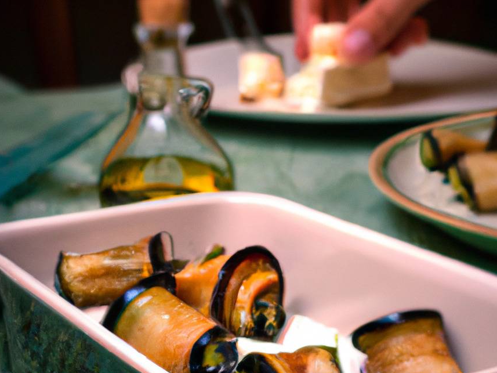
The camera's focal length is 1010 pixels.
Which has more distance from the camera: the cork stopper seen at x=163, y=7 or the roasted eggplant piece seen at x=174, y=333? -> The cork stopper
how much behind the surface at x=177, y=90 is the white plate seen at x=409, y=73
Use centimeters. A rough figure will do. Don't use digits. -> Twenty-four centimetres
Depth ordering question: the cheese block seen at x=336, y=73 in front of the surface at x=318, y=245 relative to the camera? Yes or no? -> No
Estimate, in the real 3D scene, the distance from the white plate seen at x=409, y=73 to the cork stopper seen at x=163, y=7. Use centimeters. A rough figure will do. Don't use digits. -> Twenty centimetres
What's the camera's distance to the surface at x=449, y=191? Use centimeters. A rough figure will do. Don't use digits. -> Fifty-four centimetres
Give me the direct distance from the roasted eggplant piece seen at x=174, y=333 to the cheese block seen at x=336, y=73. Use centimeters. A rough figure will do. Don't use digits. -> Thirty-two centimetres
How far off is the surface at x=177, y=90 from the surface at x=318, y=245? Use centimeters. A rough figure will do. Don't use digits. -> Thirteen centimetres
